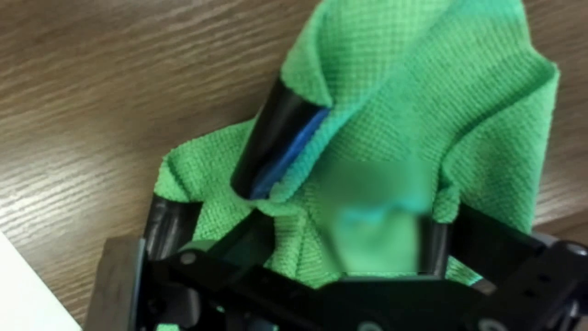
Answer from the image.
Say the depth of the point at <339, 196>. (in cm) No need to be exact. 14 centimetres
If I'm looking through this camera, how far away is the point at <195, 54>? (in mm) 150 millimetres
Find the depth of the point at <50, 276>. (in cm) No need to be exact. 19 centimetres
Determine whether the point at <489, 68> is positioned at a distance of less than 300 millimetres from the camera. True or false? True
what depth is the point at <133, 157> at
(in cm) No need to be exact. 17 centimetres
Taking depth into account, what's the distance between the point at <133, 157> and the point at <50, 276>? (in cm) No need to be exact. 9 centimetres
